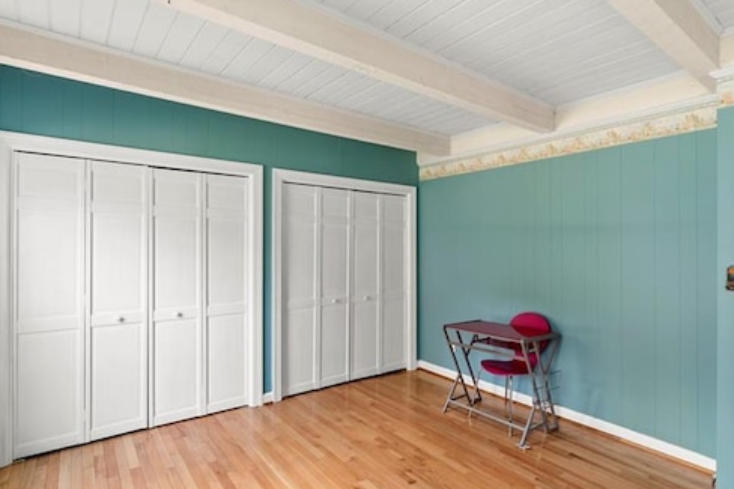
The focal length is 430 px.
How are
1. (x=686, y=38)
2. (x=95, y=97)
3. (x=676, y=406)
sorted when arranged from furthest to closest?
1. (x=95, y=97)
2. (x=676, y=406)
3. (x=686, y=38)

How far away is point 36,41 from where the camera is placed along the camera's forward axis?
8.19 feet

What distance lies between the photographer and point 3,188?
2993mm

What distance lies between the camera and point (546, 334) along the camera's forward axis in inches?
130

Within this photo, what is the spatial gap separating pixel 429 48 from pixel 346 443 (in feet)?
8.96

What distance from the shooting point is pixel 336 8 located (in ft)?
6.79

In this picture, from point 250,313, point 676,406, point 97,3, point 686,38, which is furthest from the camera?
point 250,313

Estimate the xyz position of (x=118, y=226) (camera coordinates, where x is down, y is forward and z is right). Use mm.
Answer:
(-137, 3367, -1816)

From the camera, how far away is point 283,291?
13.5 feet

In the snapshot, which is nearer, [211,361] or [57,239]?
[57,239]

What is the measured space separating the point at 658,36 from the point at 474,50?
957mm

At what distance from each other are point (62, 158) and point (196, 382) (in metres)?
1.95

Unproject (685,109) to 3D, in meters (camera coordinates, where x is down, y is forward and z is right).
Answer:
(-0.91, 2.62, 2.13)

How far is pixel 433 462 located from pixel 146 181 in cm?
295

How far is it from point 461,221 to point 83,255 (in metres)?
3.25

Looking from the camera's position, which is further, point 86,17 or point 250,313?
point 250,313

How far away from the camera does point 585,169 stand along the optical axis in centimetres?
325

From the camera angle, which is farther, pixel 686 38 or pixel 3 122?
pixel 3 122

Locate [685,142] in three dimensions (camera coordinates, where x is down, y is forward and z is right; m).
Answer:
(-0.69, 2.64, 2.15)

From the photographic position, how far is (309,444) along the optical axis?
316 centimetres

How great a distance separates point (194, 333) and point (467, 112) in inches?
117

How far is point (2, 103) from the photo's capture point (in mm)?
2996

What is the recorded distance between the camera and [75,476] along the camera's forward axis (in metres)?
2.86
